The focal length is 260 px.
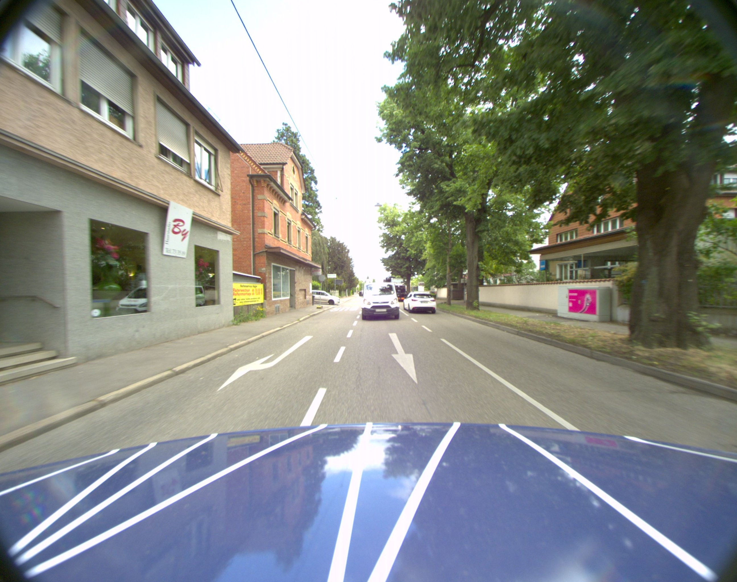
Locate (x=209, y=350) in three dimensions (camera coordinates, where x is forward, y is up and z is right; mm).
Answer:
(7155, -1559, -4428)

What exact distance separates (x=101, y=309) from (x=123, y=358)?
1.21m

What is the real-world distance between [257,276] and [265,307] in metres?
1.77

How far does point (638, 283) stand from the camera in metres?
5.66

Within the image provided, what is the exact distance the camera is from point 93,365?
5400mm

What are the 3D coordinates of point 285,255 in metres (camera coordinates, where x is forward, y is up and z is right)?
(14.79, 2.21, -4.85)

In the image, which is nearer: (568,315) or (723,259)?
(723,259)

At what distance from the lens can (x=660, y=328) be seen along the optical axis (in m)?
5.23

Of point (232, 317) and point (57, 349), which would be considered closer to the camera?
point (57, 349)

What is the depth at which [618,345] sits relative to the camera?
244 inches

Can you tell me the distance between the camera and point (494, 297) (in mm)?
21596

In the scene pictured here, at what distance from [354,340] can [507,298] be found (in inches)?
608

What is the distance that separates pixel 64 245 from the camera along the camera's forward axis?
489cm

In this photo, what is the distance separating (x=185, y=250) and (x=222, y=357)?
3.89 m

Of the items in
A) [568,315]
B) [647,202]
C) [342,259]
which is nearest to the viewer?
[647,202]

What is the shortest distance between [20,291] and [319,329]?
8092 millimetres

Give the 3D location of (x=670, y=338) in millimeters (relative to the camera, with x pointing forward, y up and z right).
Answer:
(5220, -908, 6069)

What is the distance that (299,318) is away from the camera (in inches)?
583

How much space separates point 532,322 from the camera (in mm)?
11814

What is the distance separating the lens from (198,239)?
875 cm

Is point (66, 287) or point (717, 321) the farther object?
point (717, 321)

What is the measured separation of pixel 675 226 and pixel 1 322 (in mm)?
12823

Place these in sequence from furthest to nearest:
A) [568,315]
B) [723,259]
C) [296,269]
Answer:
[296,269] > [568,315] > [723,259]
